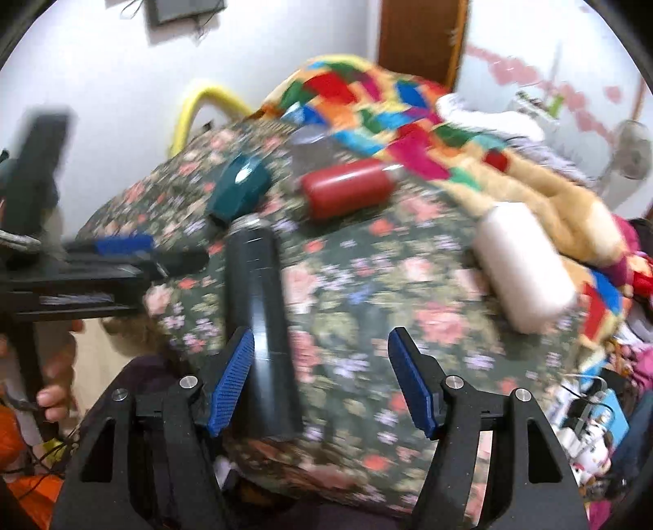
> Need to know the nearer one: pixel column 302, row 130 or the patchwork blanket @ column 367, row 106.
pixel column 302, row 130
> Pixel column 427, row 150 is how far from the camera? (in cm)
54.2 centimetres
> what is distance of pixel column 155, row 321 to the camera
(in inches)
9.9 inches
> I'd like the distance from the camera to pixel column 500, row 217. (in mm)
212 millimetres
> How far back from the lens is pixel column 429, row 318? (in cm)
23.6 centimetres
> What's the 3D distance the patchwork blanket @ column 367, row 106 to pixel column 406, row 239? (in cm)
59.8 centimetres
